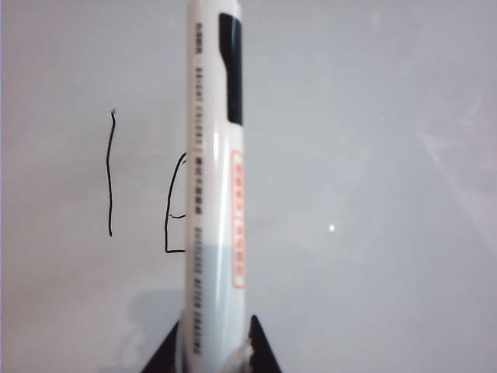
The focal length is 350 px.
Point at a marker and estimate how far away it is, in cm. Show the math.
Position in the image: (213, 318)
Endpoints: (188, 186), (242, 186)
Size in the image = 242 - 188 = 54 px
Physical size ≈ 1.4 cm
Distance = focal length * physical size / size in the image = 350 * 1.4 / 54 = 9.1 cm
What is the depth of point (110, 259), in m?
0.377
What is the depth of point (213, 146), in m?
0.086
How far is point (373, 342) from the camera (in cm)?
33.9
